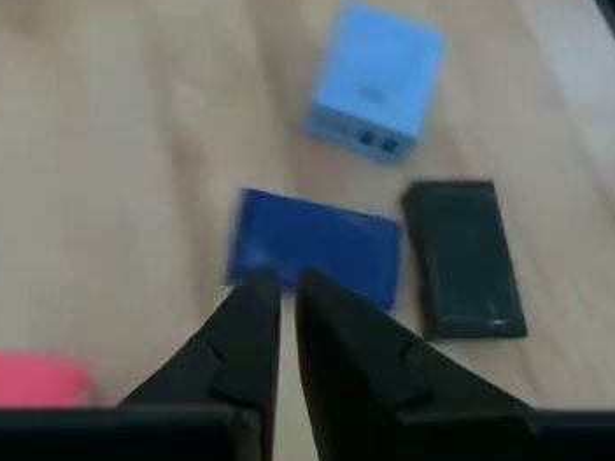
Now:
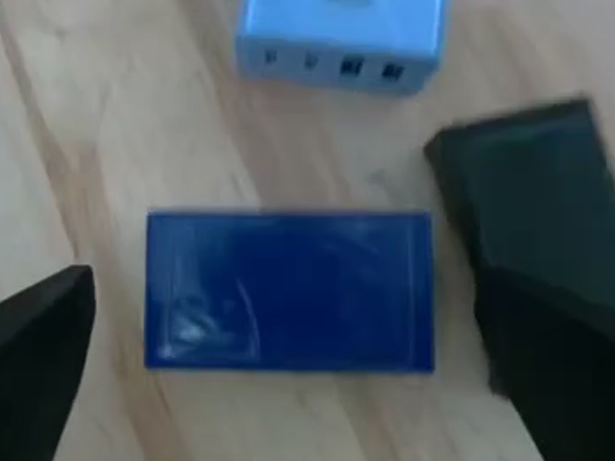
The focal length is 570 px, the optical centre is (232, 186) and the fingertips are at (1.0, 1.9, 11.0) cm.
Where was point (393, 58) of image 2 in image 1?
[392, 134]
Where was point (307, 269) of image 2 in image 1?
[329, 235]
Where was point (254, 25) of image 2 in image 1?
[321, 99]
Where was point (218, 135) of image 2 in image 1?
[279, 158]
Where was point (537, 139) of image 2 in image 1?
[463, 197]
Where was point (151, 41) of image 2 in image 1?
[249, 101]
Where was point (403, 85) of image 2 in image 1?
[393, 154]
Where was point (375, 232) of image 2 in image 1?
[370, 225]
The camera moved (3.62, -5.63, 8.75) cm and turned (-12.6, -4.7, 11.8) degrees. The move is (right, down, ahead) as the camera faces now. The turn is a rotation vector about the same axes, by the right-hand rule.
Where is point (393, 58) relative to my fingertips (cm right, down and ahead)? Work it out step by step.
Same point in image 1: (392, 134)
Lens distortion: small
Without the rotation = (392, 134) rotated by (12.6, 4.7, -11.8) degrees = (425, -40)
Disparity in y = -40 - 58 = -98 px
Pixels from centre = -40 - 186 = -226 px
Depth = (focal length · move down - pixels from centre · move ahead) / disparity = (570 · (-5.63) - (-226) · 8.75) / (-98) = (-3209.1 - (-1977.5)) / (-98) = -1231.6 / (-98) = 12.6 cm
Right of the camera = (x - centre x) · depth / focal length = (393 - 232) · 12.6 / 570 = 3.6 cm
Down from the camera = (y - centre y) · depth / focal length = (58 - 186) · 12.6 / 570 = -2.8 cm
From the fingertips = (right, down, depth) - fingertips = (3.6, -2.8, 12.6) - (1.0, 1.9, 11.0) = (2.6, -4.7, 1.6) cm
If I closed now, would that point be between the fingertips? no
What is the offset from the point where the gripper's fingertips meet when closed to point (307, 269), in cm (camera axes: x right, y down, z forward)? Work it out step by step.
Same point in image 1: (329, 235)
Lens distortion: small
Without the rotation = (329, 235) rotated by (12.6, 4.7, -11.8) degrees = (374, 83)
Disparity in y = 83 - 269 = -186 px
Pixels from centre = 83 - 186 = -103 px
Depth = (focal length · move down - pixels from centre · move ahead) / disparity = (570 · (-5.63) - (-103) · 8.75) / (-186) = (-3209.1 - (-901.25)) / (-186) = -2307.85 / (-186) = 12.4 cm
Right of the camera = (x - centre x) · depth / focal length = (307 - 232) · 12.4 / 570 = 1.6 cm
Down from the camera = (y - centre y) · depth / focal length = (269 - 186) · 12.4 / 570 = 1.8 cm
From the fingertips = (right, down, depth) - fingertips = (1.6, 1.8, 12.4) - (1.0, 1.9, 11.0) = (0.6, -0.1, 1.4) cm
If I closed now, would that point be between the fingertips? maybe
